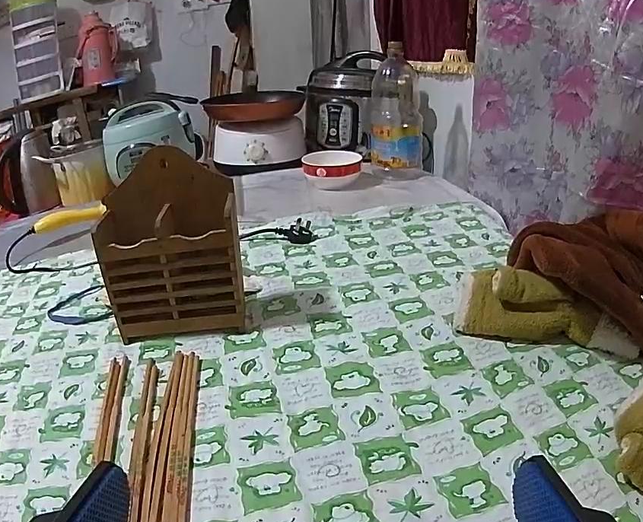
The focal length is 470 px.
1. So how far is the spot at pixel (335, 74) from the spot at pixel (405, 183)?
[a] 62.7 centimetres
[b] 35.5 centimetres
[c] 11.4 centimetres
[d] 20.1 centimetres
[b]
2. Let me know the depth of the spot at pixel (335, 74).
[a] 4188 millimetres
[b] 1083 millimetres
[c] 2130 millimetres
[b]
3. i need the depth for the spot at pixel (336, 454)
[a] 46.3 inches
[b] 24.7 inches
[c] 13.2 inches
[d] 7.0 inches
[c]
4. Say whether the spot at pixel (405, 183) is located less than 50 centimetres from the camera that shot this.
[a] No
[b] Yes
[a]
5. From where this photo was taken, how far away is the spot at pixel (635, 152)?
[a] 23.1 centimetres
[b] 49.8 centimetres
[b]
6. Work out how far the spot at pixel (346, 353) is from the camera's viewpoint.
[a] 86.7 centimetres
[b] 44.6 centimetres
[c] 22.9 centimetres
[b]
